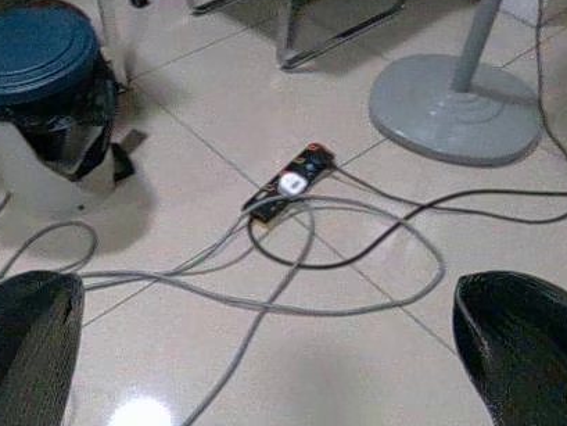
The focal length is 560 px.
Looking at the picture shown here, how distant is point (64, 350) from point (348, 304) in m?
0.855

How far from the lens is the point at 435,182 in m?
1.112

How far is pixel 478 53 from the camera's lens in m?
1.162

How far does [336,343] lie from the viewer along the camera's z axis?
0.874m

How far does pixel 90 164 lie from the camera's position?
92.3 cm

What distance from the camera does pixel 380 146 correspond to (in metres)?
1.172

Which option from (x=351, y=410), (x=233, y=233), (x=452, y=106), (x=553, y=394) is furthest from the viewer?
(x=452, y=106)

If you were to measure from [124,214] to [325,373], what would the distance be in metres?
0.468

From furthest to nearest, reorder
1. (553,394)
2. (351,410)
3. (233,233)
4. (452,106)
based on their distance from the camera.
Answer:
(452,106), (233,233), (351,410), (553,394)

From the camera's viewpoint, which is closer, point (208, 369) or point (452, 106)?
point (208, 369)

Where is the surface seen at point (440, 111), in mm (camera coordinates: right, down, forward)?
(316, -205, 1203)

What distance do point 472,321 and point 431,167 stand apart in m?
1.078

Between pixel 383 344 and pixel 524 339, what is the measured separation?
825mm

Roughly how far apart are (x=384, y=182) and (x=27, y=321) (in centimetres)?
106.0

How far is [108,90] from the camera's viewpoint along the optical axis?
894mm

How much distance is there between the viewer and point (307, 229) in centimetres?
101.9

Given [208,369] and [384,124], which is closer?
[208,369]

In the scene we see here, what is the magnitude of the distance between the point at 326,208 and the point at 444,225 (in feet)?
0.692

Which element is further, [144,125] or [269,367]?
[144,125]

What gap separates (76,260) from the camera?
0.948 meters

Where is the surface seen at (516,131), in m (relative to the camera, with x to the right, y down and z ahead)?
(0.457, -0.160, 1.177)

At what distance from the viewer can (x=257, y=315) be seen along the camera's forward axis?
2.947ft

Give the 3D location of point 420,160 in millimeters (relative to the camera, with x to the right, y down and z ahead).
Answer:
(266, -102, 1150)
